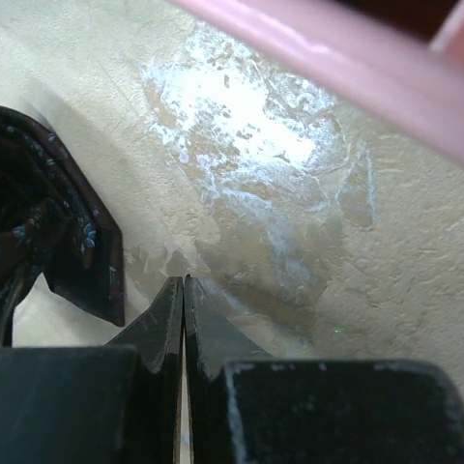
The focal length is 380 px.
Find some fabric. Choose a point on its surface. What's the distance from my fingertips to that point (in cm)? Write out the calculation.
Where the fingertips would meet: at (183, 283), depth ≈ 14.9 cm
Fabric: at (19, 213), depth ≈ 19.0 cm
Ahead = object depth - fingertip depth = 19.0 - 14.9 = 4.1 cm
Right of the fingertips ≈ -8.3 cm
Down from the fingertips ≈ -3.0 cm
Total distance = √(ahead² + right² + down²) = √(4.1² + (-8.3)² + (-3.0)²) = 9.7 cm
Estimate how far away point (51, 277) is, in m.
0.213
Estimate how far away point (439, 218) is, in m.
0.103
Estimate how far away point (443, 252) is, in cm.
10.5
